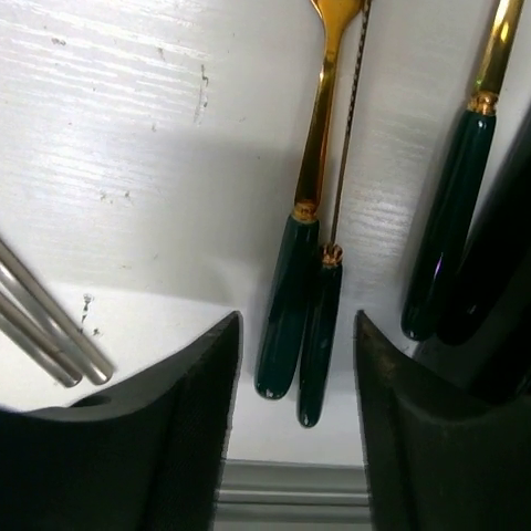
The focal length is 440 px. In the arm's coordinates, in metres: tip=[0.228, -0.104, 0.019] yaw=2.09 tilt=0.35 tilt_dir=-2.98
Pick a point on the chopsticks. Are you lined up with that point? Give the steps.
Chopsticks: pixel (25, 304)
Spot straight below the gripper: (295, 315)
Gap right in the picture ~ -0.090 m
Gap up in the picture ~ 0.006 m
Picture right, in the arm's axes = (cos(yaw), sin(yaw)) = (cos(2.09), sin(2.09)) = (-0.496, 0.868)
Picture up, in the arm's axes = (-sin(yaw), cos(yaw)) = (-0.868, -0.496)
Move = gap right * picture right + gap up * picture up = -0.090 * (-0.496, 0.868) + 0.006 * (-0.868, -0.496) = (0.039, -0.081) m
Goal = tip + move = (0.228, -0.104) + (0.039, -0.081) = (0.267, -0.185) m
Length of the move = sqrt(0.039**2 + (-0.081)**2) = 0.090 m
Lined up (within 0.02 m)? 0.090 >= 0.02, so no
